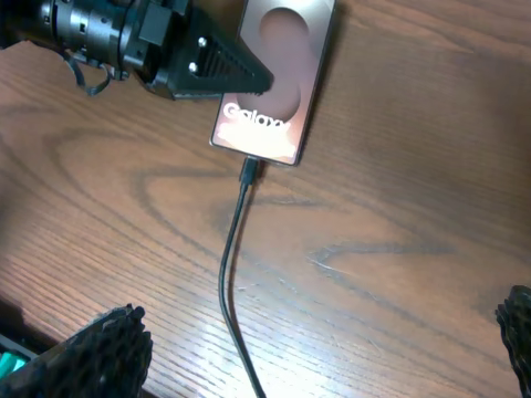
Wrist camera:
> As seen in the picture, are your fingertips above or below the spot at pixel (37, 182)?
Below.
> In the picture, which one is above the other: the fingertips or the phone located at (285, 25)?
The phone located at (285, 25).
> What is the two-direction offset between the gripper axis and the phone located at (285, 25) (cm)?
Left: 2.5 centimeters / up: 7.8 centimeters.
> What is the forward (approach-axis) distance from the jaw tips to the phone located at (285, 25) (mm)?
294 millimeters.
